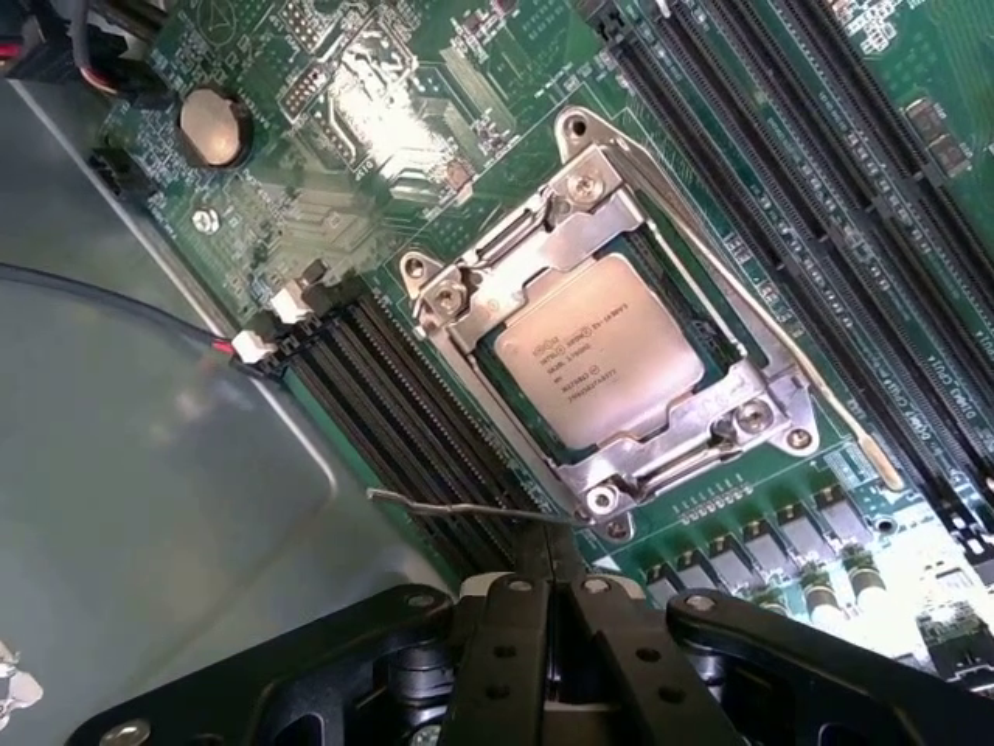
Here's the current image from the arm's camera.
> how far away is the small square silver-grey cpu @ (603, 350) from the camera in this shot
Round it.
15 centimeters
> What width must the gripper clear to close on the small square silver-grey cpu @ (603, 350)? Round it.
4 centimeters
